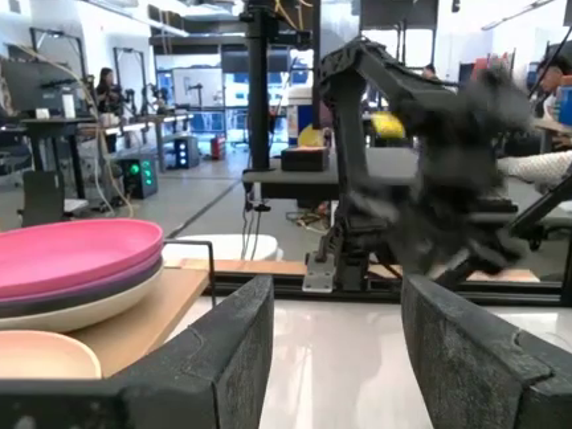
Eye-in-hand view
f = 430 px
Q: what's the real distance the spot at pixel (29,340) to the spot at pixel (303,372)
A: Approx. 0.330 m.
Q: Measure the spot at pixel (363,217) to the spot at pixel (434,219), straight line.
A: Approx. 0.261 m.
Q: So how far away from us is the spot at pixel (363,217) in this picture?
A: Approx. 0.678 m.
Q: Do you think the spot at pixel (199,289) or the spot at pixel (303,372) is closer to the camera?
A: The spot at pixel (199,289).
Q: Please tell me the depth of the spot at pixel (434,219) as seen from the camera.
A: Approx. 0.418 m.
